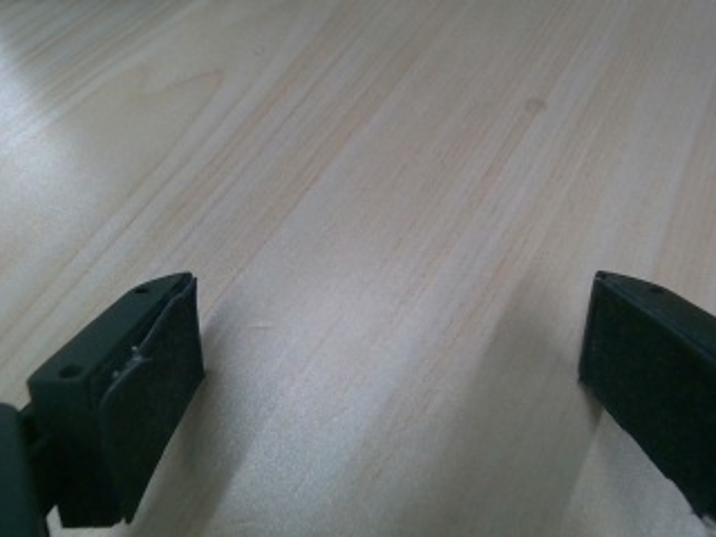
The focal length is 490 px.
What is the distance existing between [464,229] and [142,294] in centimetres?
7.7

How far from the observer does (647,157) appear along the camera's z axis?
0.14 metres

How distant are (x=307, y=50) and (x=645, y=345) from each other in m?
0.13

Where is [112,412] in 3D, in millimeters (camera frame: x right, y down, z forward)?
(-32, 19, 63)

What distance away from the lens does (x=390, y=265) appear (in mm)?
117

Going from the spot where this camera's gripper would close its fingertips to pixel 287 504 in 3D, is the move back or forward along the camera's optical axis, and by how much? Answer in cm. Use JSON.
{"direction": "back", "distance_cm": 2.2}

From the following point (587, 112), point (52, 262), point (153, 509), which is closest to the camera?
point (153, 509)

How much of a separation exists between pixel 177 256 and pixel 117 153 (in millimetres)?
39

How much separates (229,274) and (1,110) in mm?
91

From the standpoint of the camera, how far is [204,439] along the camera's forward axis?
97 millimetres

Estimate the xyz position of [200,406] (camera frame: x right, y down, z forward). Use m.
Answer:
(-0.033, 0.029, 0.100)

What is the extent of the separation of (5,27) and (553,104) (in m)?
0.18

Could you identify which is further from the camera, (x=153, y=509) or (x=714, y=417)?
(x=153, y=509)

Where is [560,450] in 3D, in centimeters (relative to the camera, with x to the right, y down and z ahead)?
(4.1, 3.7, 9.8)

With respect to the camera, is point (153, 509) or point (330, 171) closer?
point (153, 509)

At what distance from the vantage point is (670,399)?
70 millimetres

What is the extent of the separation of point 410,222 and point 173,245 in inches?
2.33

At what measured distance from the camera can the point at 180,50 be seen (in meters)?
0.15

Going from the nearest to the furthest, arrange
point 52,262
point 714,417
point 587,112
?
point 714,417 → point 52,262 → point 587,112

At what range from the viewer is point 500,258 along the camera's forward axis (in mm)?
119

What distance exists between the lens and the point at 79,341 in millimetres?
67

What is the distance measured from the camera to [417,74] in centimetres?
14.9

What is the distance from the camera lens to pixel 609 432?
0.10 m

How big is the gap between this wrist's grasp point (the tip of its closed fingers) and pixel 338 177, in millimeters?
37

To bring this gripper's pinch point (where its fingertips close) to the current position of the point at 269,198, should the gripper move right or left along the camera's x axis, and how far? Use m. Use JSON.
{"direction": "left", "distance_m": 0.029}

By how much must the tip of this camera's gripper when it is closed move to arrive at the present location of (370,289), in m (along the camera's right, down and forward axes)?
(-0.004, -0.003, 0.000)

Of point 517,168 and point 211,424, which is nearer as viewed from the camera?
point 211,424
